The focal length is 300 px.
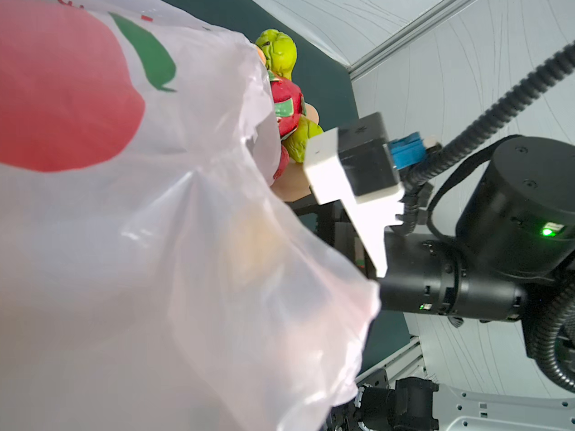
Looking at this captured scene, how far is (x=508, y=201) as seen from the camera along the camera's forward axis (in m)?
0.161

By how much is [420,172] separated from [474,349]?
2.310 feet

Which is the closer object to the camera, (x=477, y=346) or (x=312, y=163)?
(x=312, y=163)

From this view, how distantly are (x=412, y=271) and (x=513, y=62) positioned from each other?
2.219 ft

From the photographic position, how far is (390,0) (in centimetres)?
69.0

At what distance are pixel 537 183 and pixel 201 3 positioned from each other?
517 mm

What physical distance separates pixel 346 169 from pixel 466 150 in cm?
5.6

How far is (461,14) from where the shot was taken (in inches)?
27.94

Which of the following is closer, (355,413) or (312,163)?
(312,163)

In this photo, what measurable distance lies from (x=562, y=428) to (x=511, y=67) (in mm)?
615

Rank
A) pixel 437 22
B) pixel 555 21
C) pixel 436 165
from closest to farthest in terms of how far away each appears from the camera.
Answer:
pixel 436 165, pixel 555 21, pixel 437 22

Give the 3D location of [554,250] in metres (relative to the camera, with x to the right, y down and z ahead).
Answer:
(0.139, 0.017, 0.158)

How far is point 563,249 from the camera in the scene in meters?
0.157

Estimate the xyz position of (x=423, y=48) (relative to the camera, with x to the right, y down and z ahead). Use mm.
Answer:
(339, -387, 767)

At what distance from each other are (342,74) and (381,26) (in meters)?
0.134

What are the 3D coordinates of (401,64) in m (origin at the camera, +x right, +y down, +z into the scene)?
(0.296, -0.367, 0.803)

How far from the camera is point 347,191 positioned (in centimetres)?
15.1

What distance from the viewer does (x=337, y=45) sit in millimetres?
794

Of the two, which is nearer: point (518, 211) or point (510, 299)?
point (518, 211)

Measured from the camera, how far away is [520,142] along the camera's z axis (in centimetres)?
17.8

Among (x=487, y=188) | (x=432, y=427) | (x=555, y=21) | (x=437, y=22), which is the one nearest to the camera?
(x=487, y=188)

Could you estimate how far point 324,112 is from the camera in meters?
0.685

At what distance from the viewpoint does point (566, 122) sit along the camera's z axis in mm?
585
